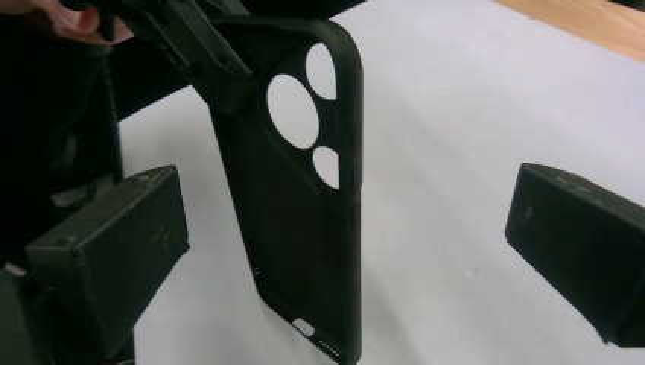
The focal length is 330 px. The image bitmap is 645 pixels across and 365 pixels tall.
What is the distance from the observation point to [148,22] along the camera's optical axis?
11.6cm

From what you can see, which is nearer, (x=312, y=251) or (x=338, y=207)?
(x=338, y=207)

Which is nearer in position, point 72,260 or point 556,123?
point 72,260

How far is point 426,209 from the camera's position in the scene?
26.2 centimetres

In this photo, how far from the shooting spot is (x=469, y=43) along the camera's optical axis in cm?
37.5

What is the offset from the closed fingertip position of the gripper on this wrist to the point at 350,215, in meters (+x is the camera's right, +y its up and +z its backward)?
(0.001, -0.005, -0.004)

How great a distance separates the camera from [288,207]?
0.147m

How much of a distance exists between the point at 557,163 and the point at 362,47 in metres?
0.262

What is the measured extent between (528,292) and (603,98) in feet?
0.651

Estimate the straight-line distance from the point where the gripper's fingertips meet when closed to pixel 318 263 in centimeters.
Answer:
4.9

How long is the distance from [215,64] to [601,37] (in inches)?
17.01

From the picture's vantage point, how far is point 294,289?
0.182 meters

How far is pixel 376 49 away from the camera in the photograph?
412mm

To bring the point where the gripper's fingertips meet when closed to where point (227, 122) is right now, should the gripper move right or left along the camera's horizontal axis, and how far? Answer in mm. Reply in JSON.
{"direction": "left", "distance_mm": 50}

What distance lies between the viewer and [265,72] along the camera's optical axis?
119mm

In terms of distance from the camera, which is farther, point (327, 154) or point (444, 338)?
point (327, 154)

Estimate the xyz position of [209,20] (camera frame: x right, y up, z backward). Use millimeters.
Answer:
(-43, 62, -125)

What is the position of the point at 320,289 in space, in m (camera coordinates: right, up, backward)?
(-0.001, -0.052, -0.161)

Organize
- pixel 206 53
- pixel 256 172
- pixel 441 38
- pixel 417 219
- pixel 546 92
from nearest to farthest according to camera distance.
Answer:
pixel 206 53
pixel 256 172
pixel 417 219
pixel 546 92
pixel 441 38

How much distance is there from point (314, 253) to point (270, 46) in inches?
3.44

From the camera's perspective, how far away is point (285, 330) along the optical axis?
23.2cm

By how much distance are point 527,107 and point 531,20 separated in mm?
146

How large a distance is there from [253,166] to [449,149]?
20.4 centimetres

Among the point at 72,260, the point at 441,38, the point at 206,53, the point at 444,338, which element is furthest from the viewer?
the point at 441,38

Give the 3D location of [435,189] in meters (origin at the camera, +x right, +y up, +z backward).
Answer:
(0.093, -0.006, -0.271)

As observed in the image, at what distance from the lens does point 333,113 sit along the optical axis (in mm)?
104

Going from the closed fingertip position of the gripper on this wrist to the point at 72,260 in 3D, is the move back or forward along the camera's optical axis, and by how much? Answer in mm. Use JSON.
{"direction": "back", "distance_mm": 59}
